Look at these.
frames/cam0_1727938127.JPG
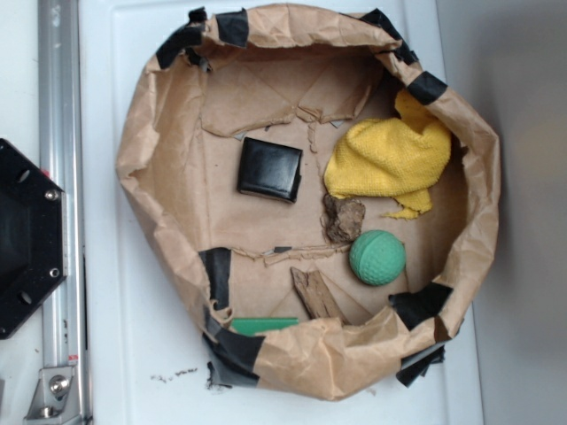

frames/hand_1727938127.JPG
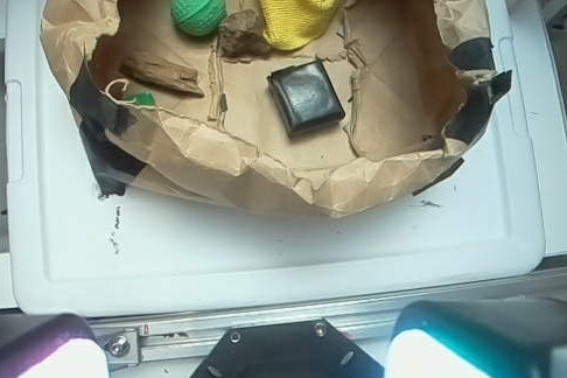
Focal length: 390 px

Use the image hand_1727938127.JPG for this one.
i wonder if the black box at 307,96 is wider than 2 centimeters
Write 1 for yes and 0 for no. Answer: 1
